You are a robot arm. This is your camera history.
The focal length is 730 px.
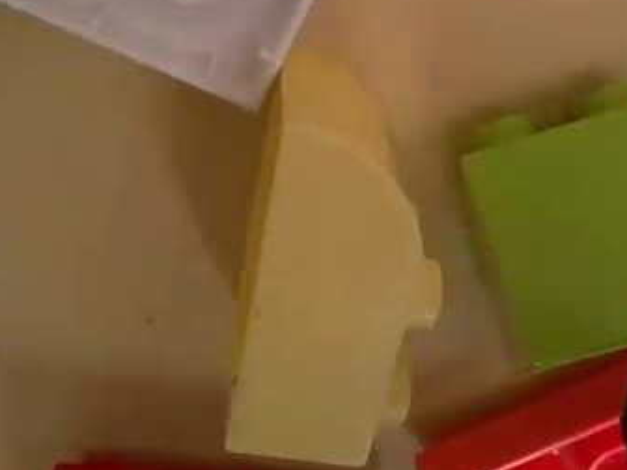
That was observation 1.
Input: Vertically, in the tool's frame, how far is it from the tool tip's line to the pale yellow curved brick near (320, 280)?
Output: Up 18mm.
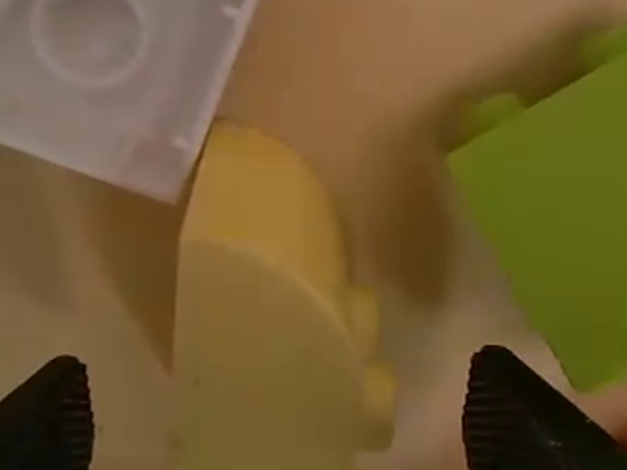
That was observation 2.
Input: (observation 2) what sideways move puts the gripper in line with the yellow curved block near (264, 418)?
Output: Left 2mm.
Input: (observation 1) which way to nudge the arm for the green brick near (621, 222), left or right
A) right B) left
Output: A
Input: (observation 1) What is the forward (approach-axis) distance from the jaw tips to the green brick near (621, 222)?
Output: 10mm.
